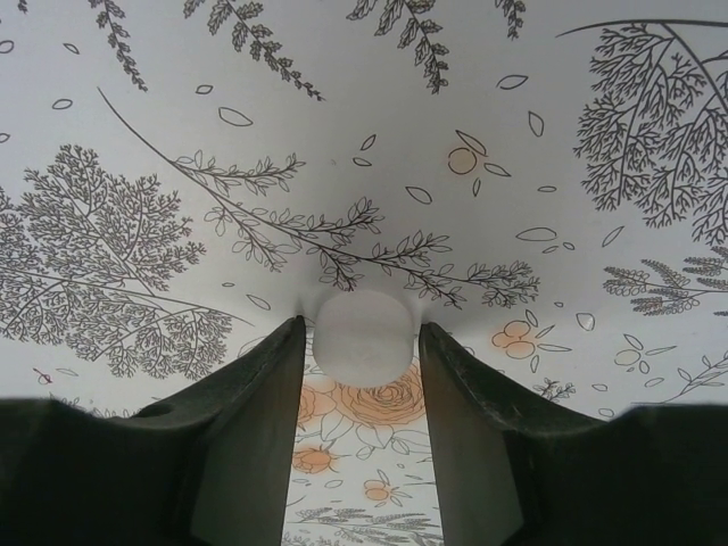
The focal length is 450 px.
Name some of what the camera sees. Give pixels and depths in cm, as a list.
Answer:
- white cap (364, 324): 14.0 cm

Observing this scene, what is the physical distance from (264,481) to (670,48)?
0.127m

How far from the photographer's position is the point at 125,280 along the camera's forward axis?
0.143m

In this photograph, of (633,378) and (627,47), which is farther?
(633,378)

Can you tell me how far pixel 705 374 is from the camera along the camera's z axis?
15.5 centimetres

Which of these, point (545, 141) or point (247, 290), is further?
point (247, 290)

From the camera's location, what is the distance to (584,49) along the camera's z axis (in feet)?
0.326

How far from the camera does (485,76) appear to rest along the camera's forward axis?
104 mm

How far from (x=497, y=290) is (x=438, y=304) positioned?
0.019 metres

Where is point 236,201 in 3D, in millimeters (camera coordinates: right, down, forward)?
(-36, -19, 125)

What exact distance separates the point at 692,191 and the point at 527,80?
0.056 metres

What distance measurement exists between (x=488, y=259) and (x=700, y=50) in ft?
0.224

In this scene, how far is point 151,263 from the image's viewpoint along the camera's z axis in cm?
13.9

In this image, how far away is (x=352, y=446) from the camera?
0.189 meters

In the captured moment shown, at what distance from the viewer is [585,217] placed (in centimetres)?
12.3

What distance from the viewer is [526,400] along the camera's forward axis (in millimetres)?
81

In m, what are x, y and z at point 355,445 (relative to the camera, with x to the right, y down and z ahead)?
(-0.005, 0.073, 0.188)

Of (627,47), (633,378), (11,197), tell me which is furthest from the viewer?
(633,378)
